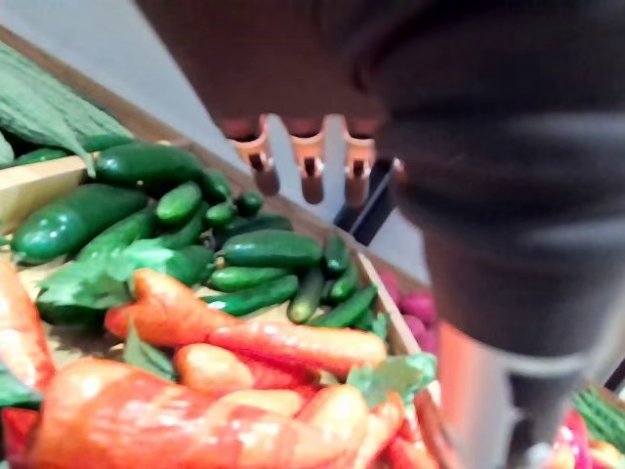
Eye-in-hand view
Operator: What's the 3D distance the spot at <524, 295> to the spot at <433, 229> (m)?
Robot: ~0.024 m
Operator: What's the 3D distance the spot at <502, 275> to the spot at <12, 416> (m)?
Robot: ~0.152 m
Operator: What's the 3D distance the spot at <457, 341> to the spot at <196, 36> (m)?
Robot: ~0.100 m
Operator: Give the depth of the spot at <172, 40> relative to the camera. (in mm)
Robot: ~70 mm
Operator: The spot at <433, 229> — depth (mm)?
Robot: ~67 mm
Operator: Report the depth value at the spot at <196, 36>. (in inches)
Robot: ~2.6 in
